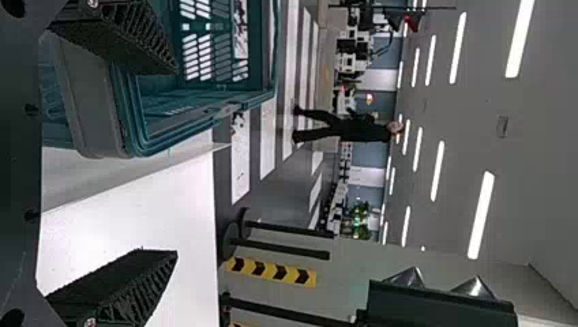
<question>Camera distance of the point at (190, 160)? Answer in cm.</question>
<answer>Looks like 52.8 cm.</answer>
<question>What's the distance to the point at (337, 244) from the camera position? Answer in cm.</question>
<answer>Depth: 297.7 cm.</answer>
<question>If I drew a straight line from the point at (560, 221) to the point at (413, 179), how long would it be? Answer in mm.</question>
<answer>I get 5940 mm.</answer>
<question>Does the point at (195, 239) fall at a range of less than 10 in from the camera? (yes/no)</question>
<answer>No</answer>
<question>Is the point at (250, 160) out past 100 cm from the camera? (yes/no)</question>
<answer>Yes</answer>
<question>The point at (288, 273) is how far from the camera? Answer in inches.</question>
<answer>Its depth is about 96.7 in.</answer>
